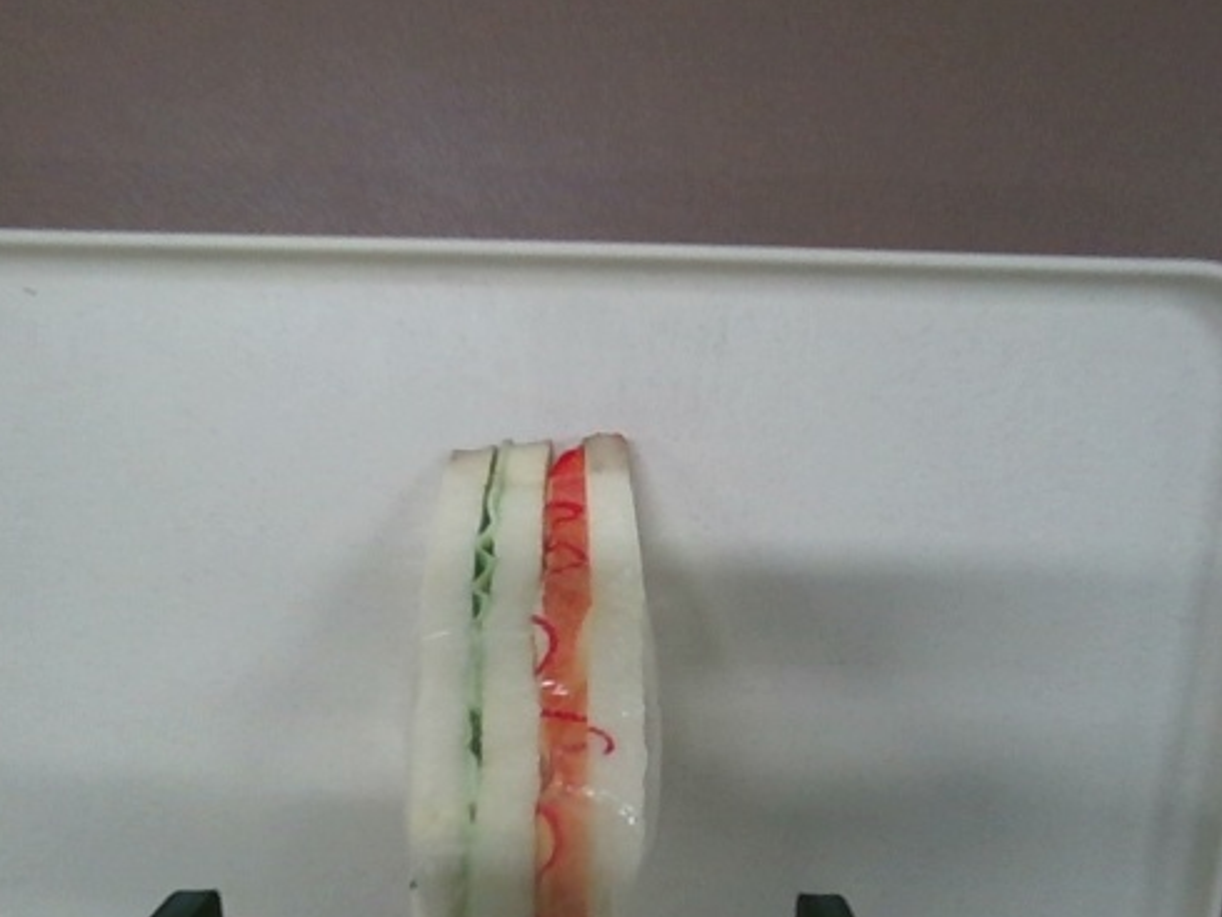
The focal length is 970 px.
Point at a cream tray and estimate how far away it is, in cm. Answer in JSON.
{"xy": [83, 485], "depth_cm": 25.8}
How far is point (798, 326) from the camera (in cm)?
24.8
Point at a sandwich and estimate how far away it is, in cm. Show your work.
Position in the image: (533, 733)
Endpoints: (408, 768), (655, 768)
Size in the image = 655 - 408 = 247 px
True size ~ 4.9 cm
Distance = focal length * true size / size in the image = 970 * 4.9 / 247 = 19.2 cm
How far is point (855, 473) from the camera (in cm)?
25.5
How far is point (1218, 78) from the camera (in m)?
0.24
